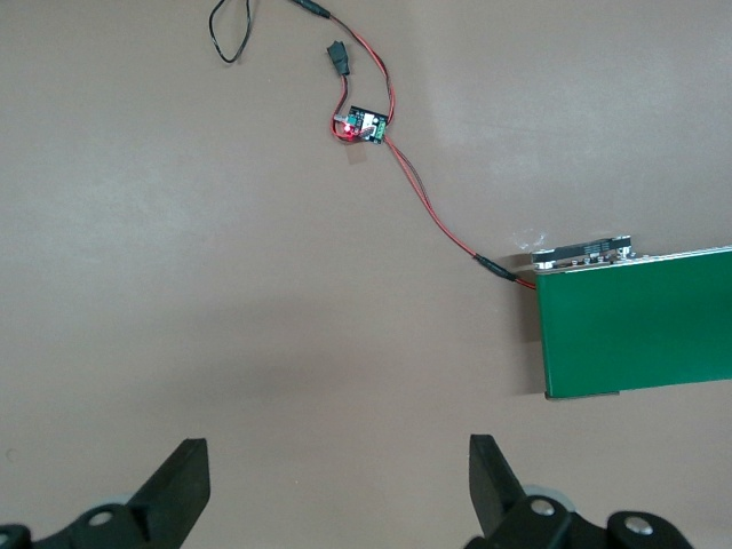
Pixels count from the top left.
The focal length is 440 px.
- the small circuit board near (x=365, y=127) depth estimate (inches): 22
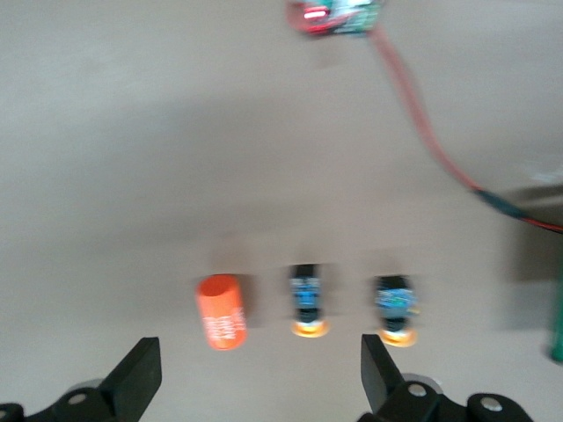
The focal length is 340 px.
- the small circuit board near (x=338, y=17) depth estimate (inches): 11
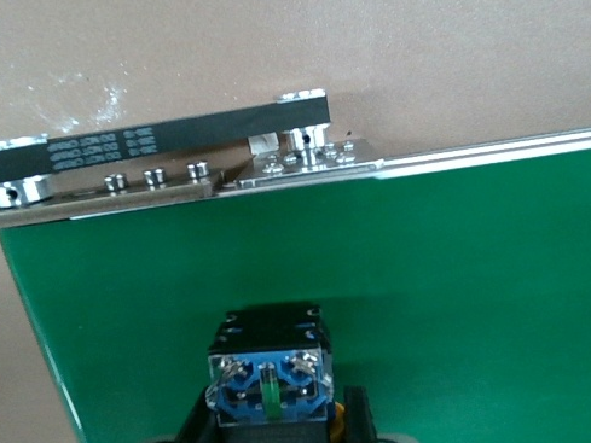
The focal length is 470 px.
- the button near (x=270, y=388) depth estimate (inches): 5
